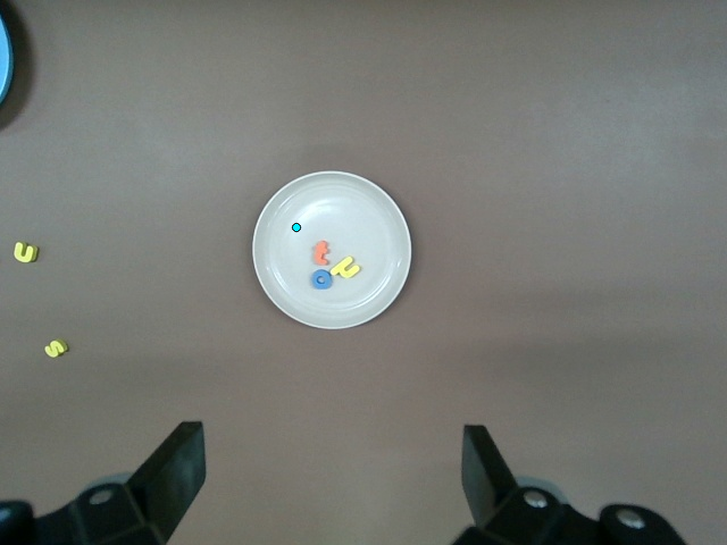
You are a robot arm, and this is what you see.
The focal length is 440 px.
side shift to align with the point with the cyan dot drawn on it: left 2.9 inches
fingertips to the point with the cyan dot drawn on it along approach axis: 16.2 inches
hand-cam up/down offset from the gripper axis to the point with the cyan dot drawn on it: up 2.9 inches
